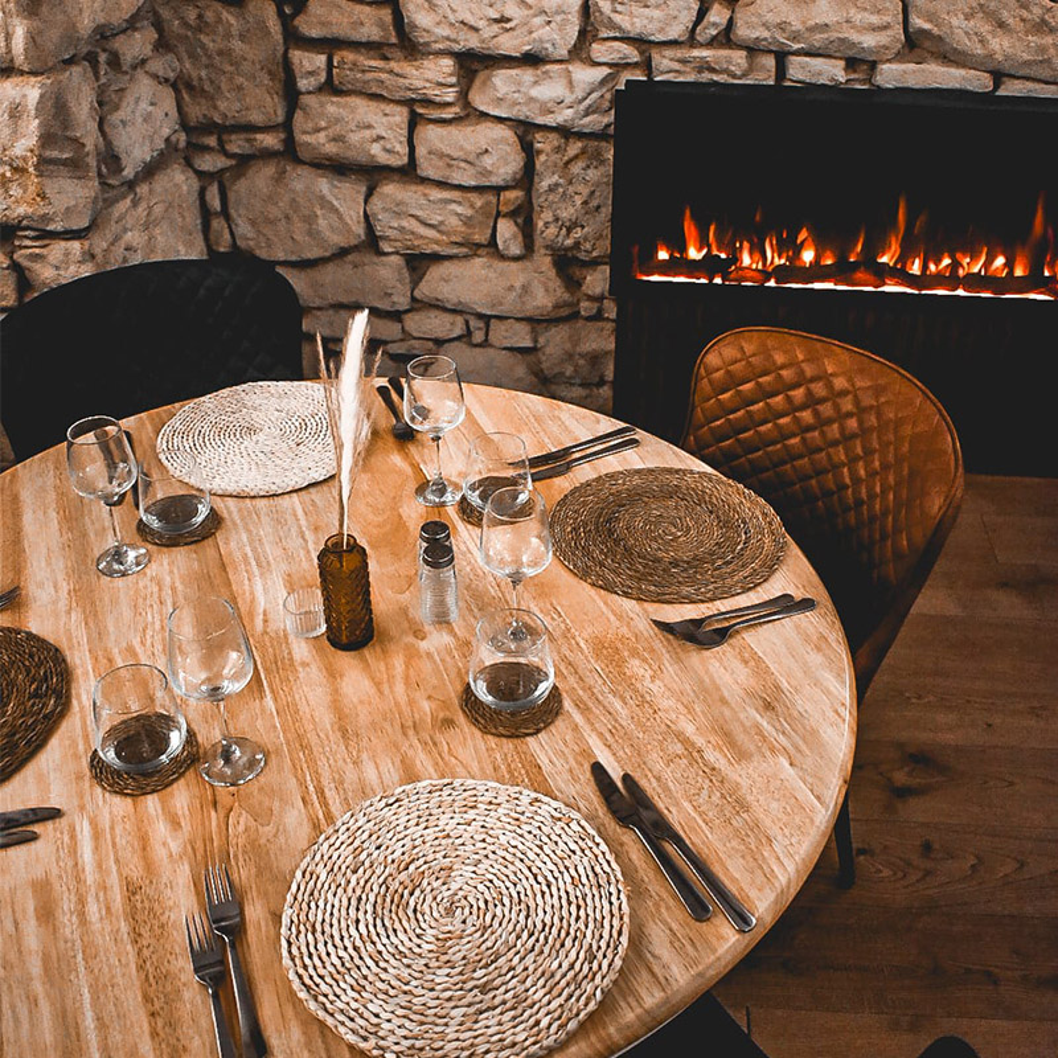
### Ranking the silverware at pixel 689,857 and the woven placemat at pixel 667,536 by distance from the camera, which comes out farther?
The woven placemat

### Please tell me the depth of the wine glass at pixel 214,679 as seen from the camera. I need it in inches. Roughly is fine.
71 in

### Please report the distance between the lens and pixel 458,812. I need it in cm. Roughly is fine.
178 cm

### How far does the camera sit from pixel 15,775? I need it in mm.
1826 mm

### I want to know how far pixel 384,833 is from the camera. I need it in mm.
1752 mm

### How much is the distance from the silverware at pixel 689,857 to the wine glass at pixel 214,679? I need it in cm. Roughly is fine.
54 cm

